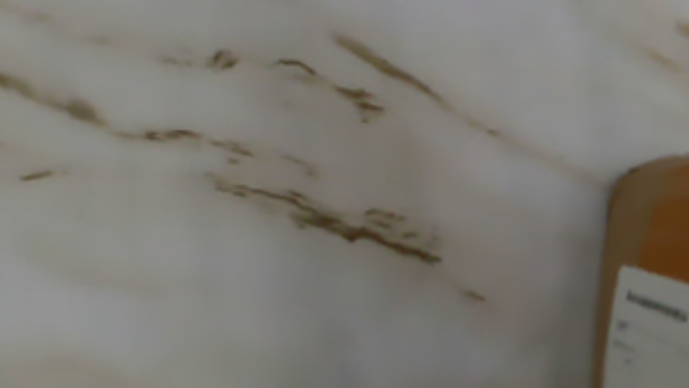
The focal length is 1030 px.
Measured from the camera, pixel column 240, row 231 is 15.0 inches away.
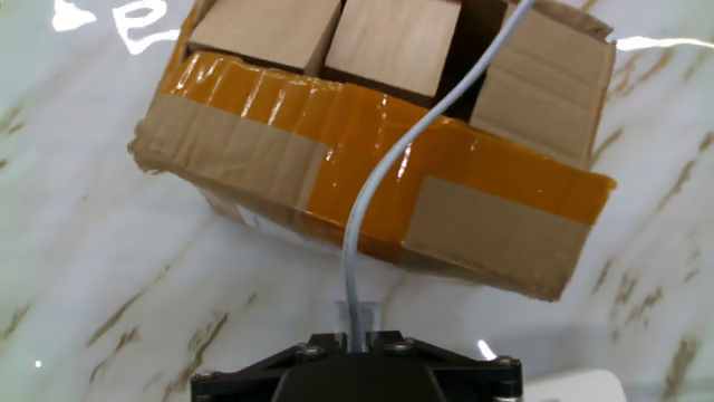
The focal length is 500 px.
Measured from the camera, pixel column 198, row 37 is 9.7 inches away.
